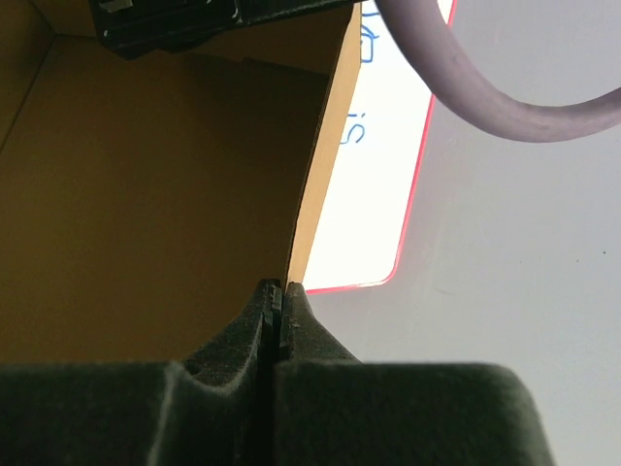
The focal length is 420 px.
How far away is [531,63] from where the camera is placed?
51.3cm

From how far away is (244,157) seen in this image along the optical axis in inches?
7.99

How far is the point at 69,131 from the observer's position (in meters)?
0.21

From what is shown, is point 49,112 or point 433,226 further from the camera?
point 433,226

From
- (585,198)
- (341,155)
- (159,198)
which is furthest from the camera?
(585,198)

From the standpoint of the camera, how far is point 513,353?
533mm

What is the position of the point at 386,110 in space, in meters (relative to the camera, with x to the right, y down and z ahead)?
(0.082, -0.133, 0.459)

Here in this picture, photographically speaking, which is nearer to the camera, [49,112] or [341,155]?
[49,112]

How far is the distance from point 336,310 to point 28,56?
458 mm

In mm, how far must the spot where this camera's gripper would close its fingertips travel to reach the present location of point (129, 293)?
86

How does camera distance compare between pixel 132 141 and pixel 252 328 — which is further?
pixel 132 141

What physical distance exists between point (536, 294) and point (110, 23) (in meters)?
0.54

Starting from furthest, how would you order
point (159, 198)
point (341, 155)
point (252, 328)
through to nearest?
point (341, 155) → point (159, 198) → point (252, 328)

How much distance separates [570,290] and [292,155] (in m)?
0.46

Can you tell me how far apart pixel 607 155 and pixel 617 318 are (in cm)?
19.2

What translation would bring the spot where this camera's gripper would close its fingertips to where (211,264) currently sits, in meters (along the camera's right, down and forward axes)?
(-0.036, -0.005, 0.044)

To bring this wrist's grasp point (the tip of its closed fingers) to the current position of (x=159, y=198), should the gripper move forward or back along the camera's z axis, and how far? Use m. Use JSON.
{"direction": "forward", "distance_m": 0.052}

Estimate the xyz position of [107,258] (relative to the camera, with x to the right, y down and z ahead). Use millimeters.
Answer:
(-97, 12, 196)

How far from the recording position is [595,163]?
50.1 centimetres

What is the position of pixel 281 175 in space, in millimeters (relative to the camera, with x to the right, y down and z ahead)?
(-14, -27, 201)

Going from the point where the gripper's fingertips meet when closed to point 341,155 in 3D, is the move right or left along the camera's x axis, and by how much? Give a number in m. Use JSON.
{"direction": "right", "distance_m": 0.042}

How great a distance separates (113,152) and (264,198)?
3.20 inches

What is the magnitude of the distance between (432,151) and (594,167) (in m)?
0.19

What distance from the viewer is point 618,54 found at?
0.49 meters

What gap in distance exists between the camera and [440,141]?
21.29 inches

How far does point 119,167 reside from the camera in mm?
205

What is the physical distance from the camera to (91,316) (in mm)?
191
